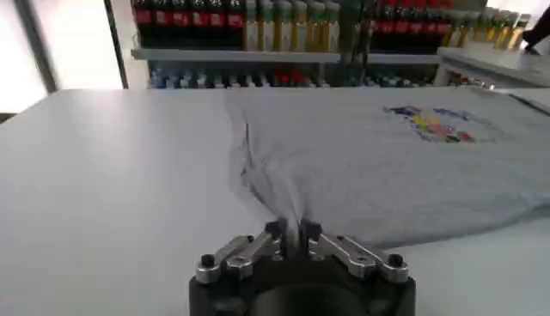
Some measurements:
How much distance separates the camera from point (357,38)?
1179 mm.
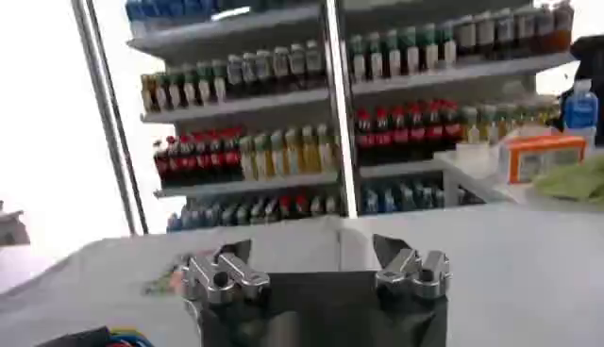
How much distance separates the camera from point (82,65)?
2076 mm.
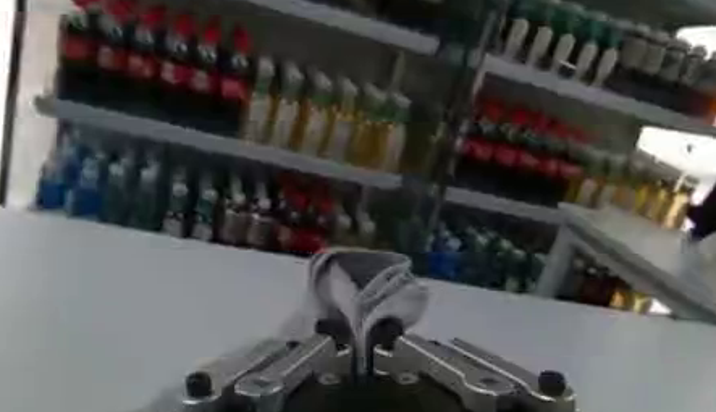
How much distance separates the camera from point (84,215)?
1225 mm.
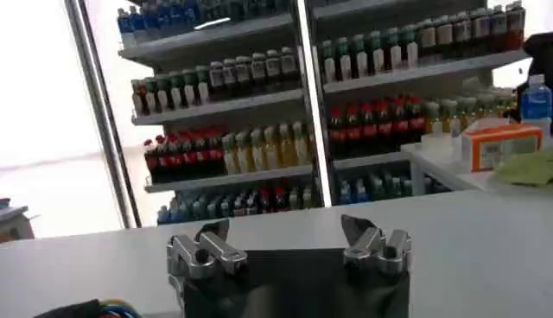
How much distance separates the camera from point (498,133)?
689 mm.
